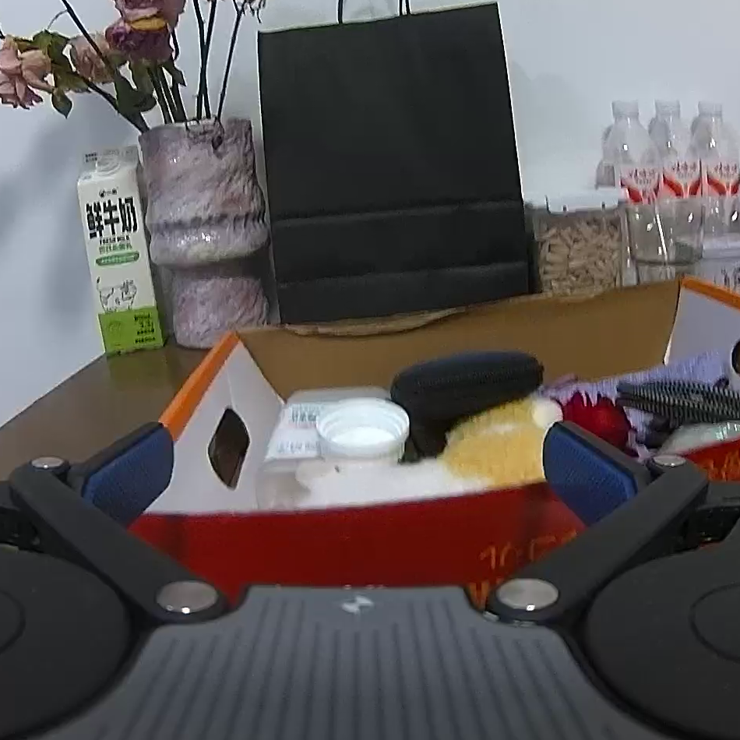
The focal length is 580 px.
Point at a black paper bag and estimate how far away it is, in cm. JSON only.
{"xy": [396, 206], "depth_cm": 58.5}
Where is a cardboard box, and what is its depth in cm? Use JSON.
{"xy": [456, 540], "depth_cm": 16.6}
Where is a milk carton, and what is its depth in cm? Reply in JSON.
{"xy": [111, 202], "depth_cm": 61.6}
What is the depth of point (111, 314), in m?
0.634
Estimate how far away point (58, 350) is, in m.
0.766
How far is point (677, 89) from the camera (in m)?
0.642
